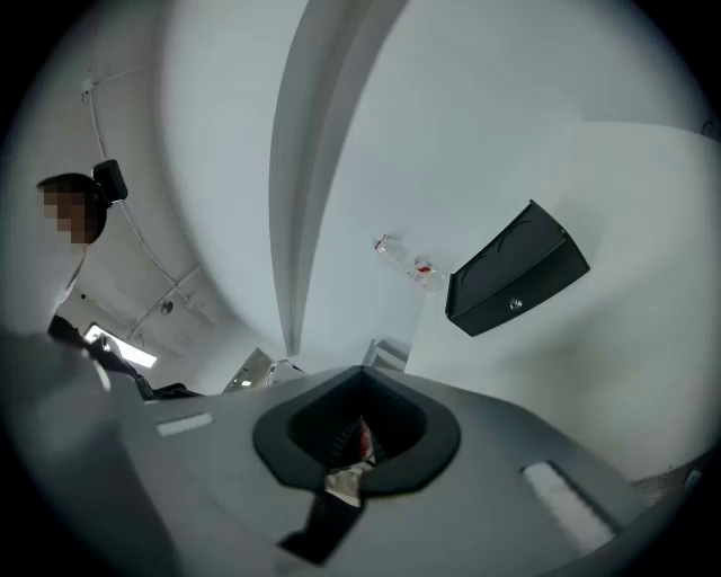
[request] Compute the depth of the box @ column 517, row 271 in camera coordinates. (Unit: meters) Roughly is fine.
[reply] About 0.20 meters.
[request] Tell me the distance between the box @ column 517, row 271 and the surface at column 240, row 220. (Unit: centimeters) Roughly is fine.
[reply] approx 102 centimeters
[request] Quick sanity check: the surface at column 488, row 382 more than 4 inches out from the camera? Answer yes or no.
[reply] Yes.
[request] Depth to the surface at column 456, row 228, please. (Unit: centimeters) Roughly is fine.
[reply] I'd say 50 centimeters.
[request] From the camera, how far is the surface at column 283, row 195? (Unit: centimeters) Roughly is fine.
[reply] Roughly 59 centimeters.
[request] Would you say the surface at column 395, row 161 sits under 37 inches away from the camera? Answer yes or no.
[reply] Yes.
